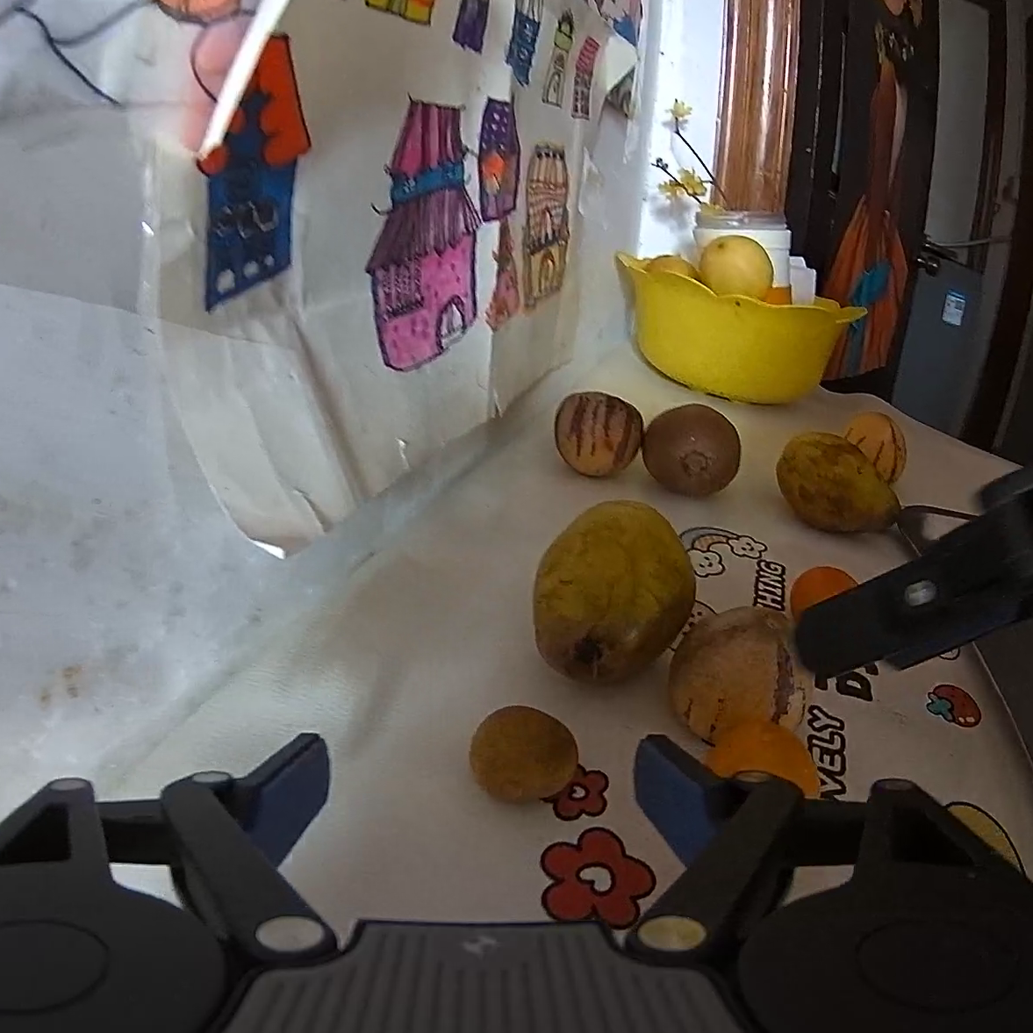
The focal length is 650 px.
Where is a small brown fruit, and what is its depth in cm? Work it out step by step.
Position in the image: (524, 754)
Edge pixels: (470, 764), (577, 743)
Size in pixels = sqrt((577 - 470)^2 + (764 - 743)^2) = 109 px
Real size: about 3.0 cm
Distance = focal length * real size / size in pixels = 650 * 3.0 / 109 = 17.9 cm
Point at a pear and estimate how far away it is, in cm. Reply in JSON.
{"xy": [612, 590], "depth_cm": 19.2}
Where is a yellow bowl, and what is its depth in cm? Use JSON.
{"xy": [735, 344], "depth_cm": 44.8}
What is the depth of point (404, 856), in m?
0.158
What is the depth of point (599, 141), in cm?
40.1
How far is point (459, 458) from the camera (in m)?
0.324
